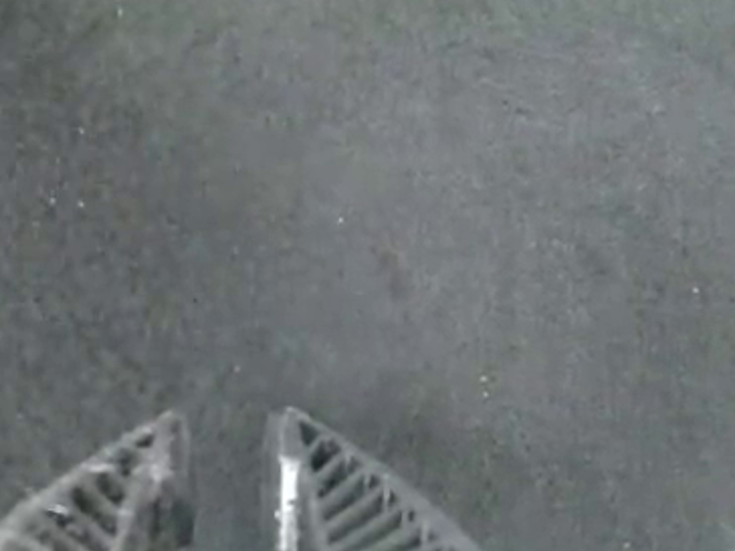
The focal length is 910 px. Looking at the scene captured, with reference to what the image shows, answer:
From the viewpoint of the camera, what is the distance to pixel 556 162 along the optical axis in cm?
20.0

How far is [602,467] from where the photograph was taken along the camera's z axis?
0.182 meters

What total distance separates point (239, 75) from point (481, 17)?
5.7cm

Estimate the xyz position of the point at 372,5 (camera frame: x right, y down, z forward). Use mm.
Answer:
(1, -57, 197)

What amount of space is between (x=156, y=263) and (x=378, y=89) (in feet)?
0.197

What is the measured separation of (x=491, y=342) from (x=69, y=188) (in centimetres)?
8.6

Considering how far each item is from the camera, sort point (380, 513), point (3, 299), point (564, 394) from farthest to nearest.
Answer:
point (564, 394) → point (3, 299) → point (380, 513)

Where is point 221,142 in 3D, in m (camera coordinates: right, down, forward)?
(-0.028, -0.026, 0.177)

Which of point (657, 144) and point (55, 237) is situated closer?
point (55, 237)

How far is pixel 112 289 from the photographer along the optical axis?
0.161 meters

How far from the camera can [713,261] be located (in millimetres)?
205

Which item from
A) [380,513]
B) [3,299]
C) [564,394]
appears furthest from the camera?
[564,394]

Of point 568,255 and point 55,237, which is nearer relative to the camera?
point 55,237

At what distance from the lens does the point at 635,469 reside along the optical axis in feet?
0.605

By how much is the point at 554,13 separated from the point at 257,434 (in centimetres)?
11.6

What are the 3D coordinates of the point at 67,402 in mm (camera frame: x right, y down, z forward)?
(-52, 22, 153)

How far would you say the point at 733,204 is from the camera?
21.1 centimetres

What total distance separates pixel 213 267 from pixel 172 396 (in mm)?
26

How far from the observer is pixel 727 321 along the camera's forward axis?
7.92 inches

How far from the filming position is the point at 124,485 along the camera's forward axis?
0.110 meters

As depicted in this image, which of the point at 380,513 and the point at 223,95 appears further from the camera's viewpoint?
the point at 223,95

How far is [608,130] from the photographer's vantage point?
206mm
